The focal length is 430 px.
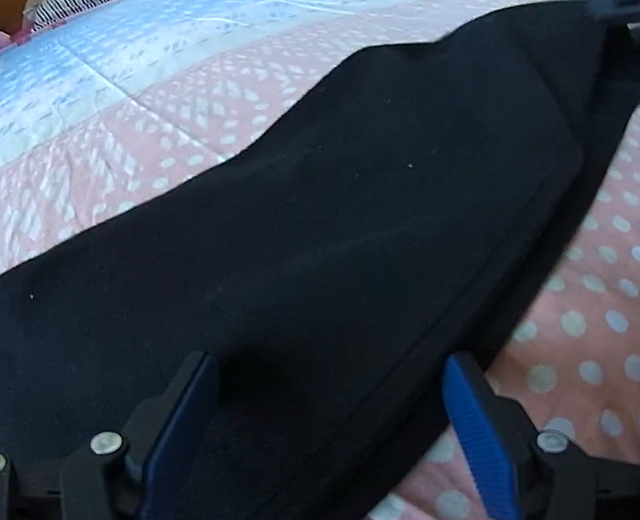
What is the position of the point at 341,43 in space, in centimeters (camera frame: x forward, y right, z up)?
(35.7, 1.9, 20.2)

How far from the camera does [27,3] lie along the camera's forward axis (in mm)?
1131

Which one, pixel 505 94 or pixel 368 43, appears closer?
pixel 505 94

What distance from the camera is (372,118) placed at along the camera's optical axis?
21.3 centimetres

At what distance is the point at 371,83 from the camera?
0.772ft

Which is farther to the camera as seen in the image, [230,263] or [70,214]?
[70,214]

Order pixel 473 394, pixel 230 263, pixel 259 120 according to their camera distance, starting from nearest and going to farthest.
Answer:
1. pixel 473 394
2. pixel 230 263
3. pixel 259 120

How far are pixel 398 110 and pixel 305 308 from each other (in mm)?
135

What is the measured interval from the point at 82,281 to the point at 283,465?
0.338 feet

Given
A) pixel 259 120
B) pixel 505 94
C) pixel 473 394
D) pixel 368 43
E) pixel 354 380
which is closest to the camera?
pixel 473 394

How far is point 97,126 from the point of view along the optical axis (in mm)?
303

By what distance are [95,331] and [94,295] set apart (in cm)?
1.6

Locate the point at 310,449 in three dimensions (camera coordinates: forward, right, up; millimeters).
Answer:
(108, -3, -52)

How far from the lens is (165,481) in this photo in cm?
6.9

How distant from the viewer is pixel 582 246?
15.7cm

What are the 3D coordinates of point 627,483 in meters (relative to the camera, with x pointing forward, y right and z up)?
(0.058, 0.060, -0.045)

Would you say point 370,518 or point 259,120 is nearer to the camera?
point 370,518

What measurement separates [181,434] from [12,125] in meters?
0.437

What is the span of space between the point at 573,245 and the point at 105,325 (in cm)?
18.6

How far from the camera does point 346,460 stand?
0.106m

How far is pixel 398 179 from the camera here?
180 millimetres

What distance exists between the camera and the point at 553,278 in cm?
14.7
